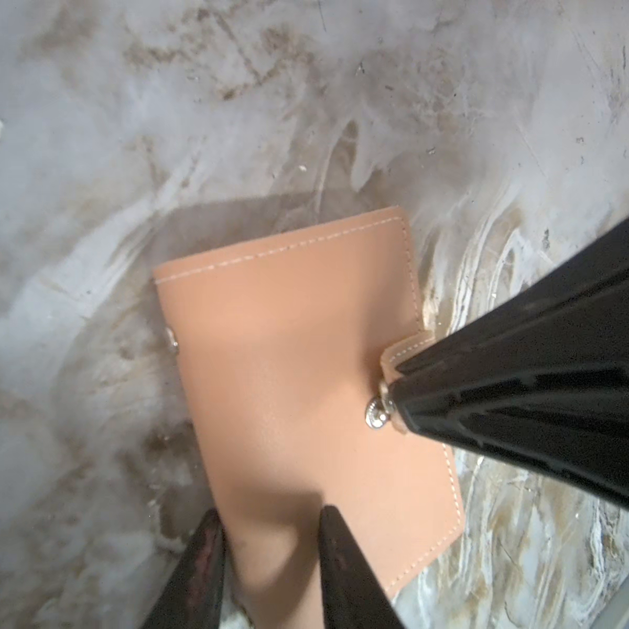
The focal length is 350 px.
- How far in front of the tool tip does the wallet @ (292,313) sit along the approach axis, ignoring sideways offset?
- Roughly 13 millimeters.
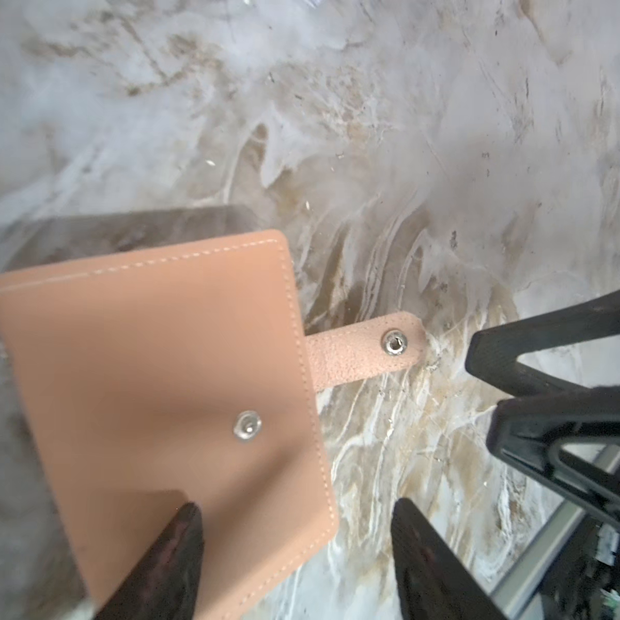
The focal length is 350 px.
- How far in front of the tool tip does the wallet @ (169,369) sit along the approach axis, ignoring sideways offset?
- Roughly 10 millimeters.
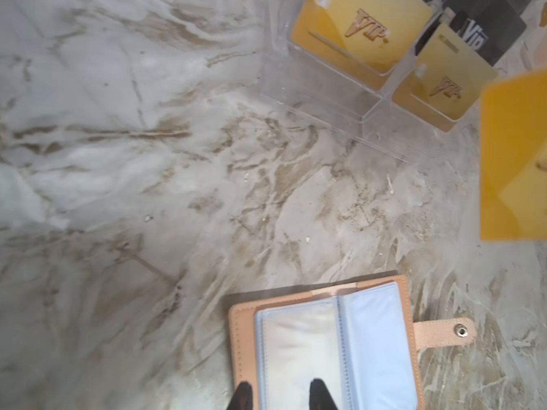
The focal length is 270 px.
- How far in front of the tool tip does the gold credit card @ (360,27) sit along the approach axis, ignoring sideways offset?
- Roughly 164 millimeters.
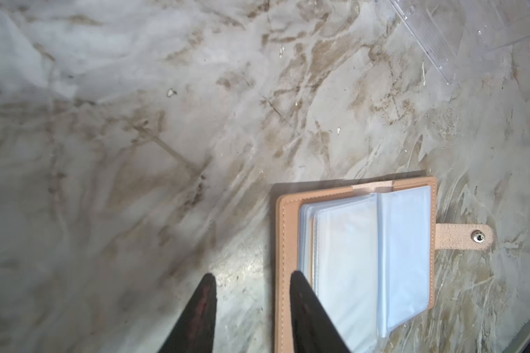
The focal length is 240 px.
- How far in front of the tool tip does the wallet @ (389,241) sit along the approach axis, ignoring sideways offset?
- Roughly 57 millimeters.
